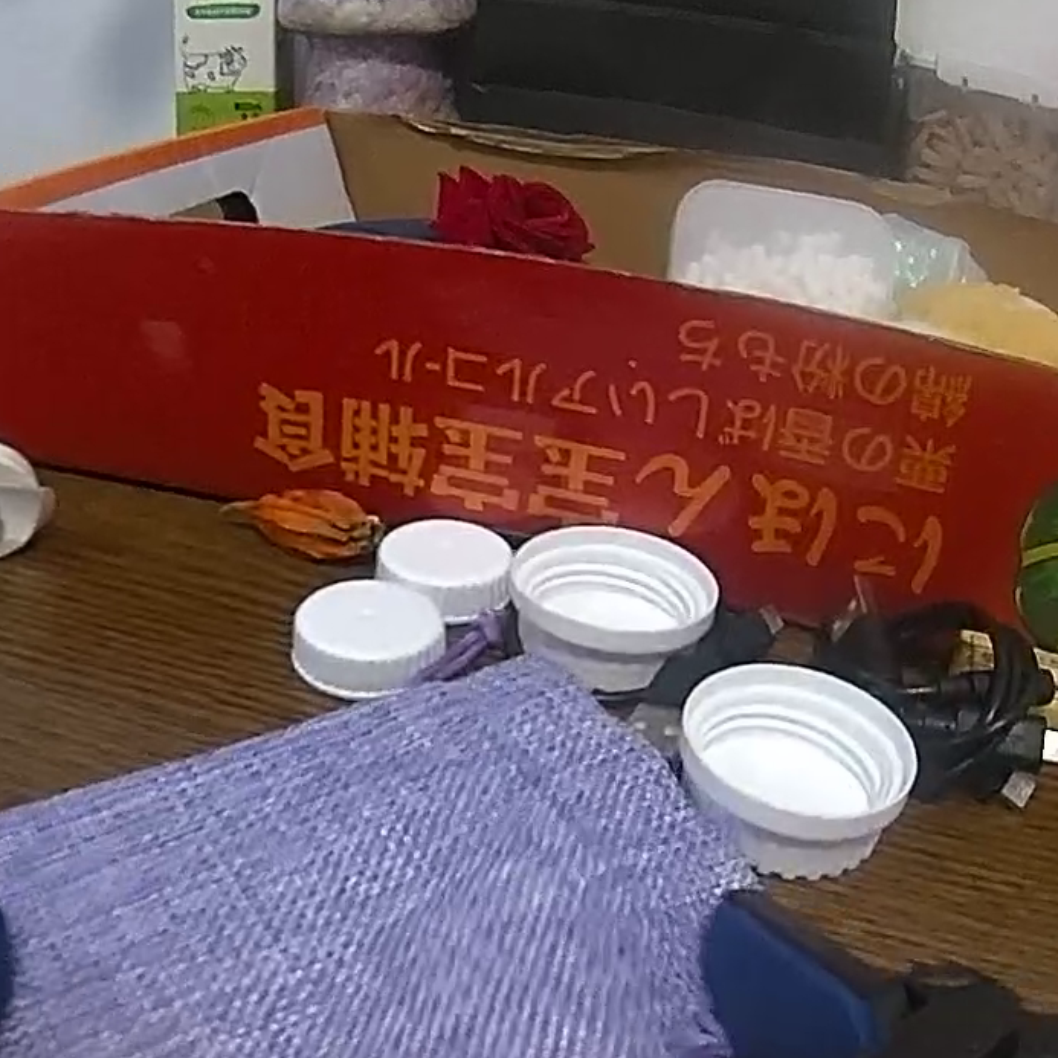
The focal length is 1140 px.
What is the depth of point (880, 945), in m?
0.16
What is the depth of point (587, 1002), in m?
0.14
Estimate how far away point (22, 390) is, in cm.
28.1
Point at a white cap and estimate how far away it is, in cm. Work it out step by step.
Location: (361, 638)
Edge pixels: (293, 639), (445, 639)
Size in the image = 445 − 293 = 152 px
True size ≈ 2.8 cm
Distance from the camera = focal length × true size / size in the image = 1140 × 2.8 / 152 = 21.0 cm
